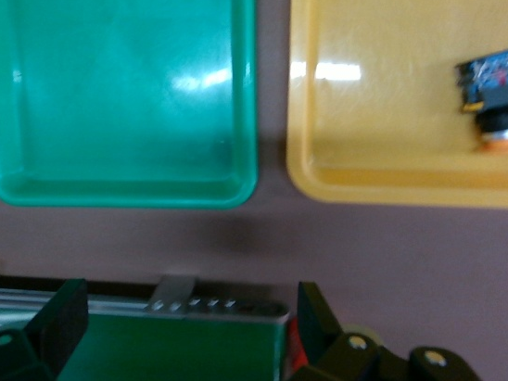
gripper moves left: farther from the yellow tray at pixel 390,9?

Yes.

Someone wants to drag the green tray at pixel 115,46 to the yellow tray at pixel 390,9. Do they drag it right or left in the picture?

Right.

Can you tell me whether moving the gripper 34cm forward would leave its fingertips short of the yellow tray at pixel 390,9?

No.

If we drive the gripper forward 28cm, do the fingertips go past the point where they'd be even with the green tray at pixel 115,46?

Yes.

